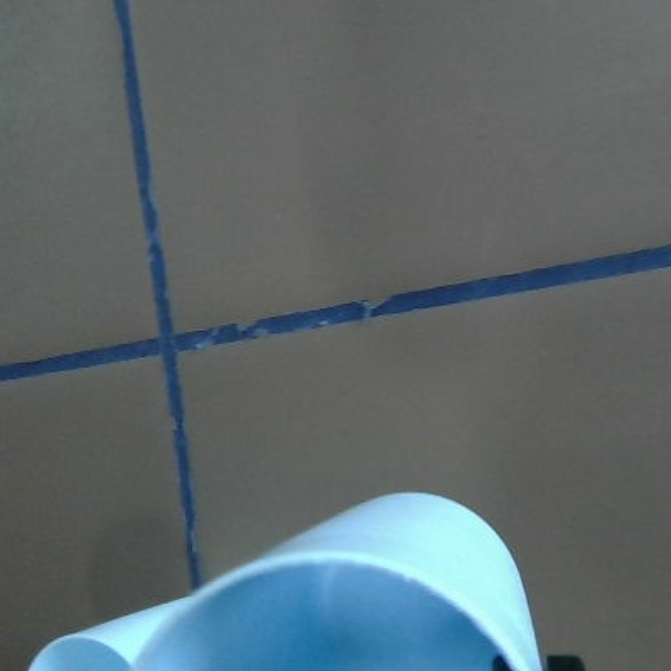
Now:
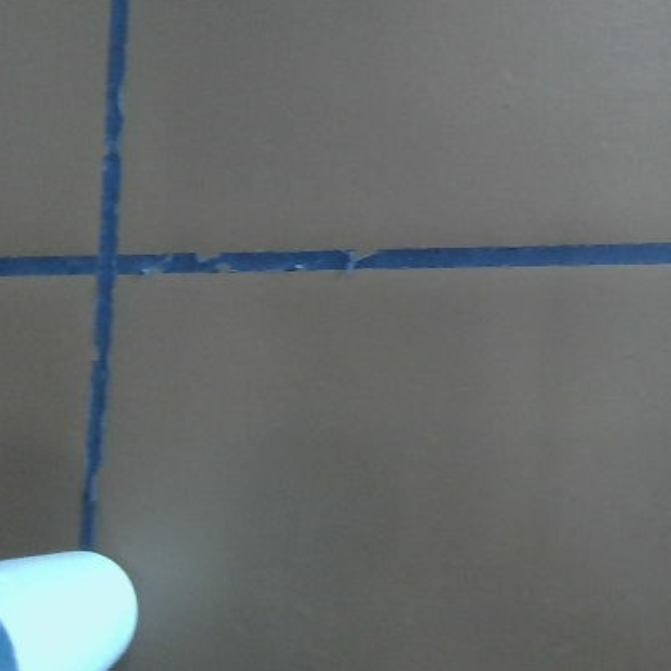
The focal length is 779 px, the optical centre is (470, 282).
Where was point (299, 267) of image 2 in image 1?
[324, 323]
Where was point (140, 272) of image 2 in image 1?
[195, 347]
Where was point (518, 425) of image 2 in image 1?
[543, 446]
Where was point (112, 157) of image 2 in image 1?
[154, 248]
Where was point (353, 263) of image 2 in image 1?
[369, 312]
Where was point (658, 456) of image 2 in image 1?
out of view
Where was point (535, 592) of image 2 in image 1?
[582, 603]
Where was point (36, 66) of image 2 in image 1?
[81, 179]
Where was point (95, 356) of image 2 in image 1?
[172, 427]
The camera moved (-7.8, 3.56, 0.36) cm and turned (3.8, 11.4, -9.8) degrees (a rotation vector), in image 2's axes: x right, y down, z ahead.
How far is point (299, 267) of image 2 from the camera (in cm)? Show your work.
Same point in image 1: (324, 323)
Lens distortion: small
With the camera's turn undone = (324, 323) rotated by (-3.8, -11.4, 9.8) degrees = (145, 338)
Disparity in x = 145 - 299 = -154 px
Pixels from centre = 145 - 470 = -325 px
Depth = (focal length * move right - pixels from centre * move ahead) / disparity = (779 * (-7.8) - (-325) * 0.36) / (-154) = (-6076.2 - (-117)) / (-154) = -5959.2 / (-154) = 38.7 cm
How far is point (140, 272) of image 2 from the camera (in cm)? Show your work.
Same point in image 1: (195, 347)
Lens distortion: small
With the camera's turn undone = (195, 347) rotated by (-3.8, -11.4, 9.8) degrees = (-10, 341)
Disparity in x = -10 - 140 = -150 px
Pixels from centre = -10 - 470 = -480 px
Depth = (focal length * move right - pixels from centre * move ahead) / disparity = (779 * (-7.8) - (-480) * 0.36) / (-150) = (-6076.2 - (-172.8)) / (-150) = -5903.4 / (-150) = 39.4 cm
